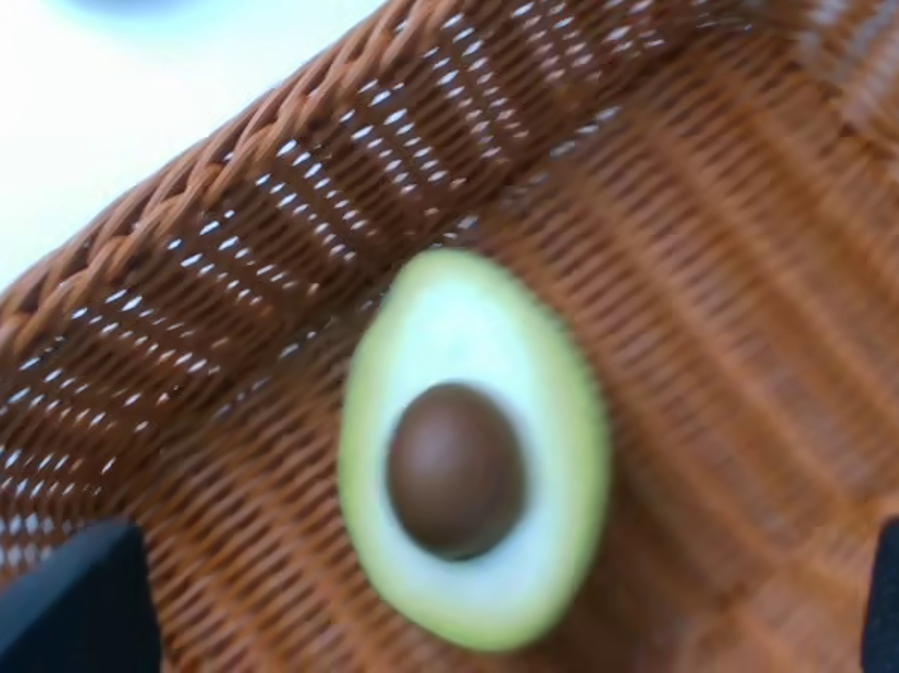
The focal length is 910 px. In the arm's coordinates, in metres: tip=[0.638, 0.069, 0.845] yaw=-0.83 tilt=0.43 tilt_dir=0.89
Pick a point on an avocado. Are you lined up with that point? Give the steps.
Avocado: at (473, 466)
Where the gripper would land: (519, 474)
Error right in the picture ≈ -0.009 m
Error up in the picture ≈ 0.002 m
Picture right, in the arm's axes = (cos(yaw), sin(yaw)) = (cos(-0.83), sin(-0.83)) = (0.675, -0.738)
Picture up, in the arm's axes = (-sin(yaw), cos(yaw)) = (0.738, 0.675)
Move = error right · picture right + error up · picture up = -0.009 · (0.675, -0.738) + 0.002 · (0.738, 0.675) = (-0.005, 0.008) m
New position = tip + move = (0.638, 0.069) + (-0.005, 0.008) = (0.633, 0.077) m
Length of the move = √((-0.005)² + 0.008²) = 0.009 m
Lined up (within 0.02 m)? 0.009 < 0.02, so yes
